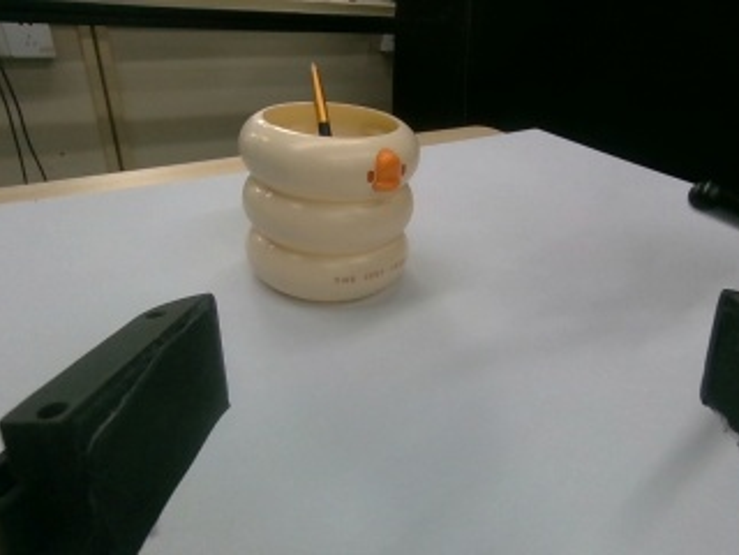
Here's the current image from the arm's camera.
What's the z-distance of pixel (211,165) from the camera in centimetres? Number only.

55.2

How much distance lies between pixel (211,165) and pixel (562,350), point to point in centimetres? Number only.

42.3

Could you figure out which of pixel (562,350) and pixel (416,255) is farther away?

pixel (416,255)

Depth estimate for pixel (359,334), please. Report lengths in centimetres. Number only.

28.2

dist pixel (416,255) to pixel (54,52) in centimetres? Number only.

127.6

Which one is farther, camera-wise: pixel (54,52) or pixel (86,442)?

pixel (54,52)

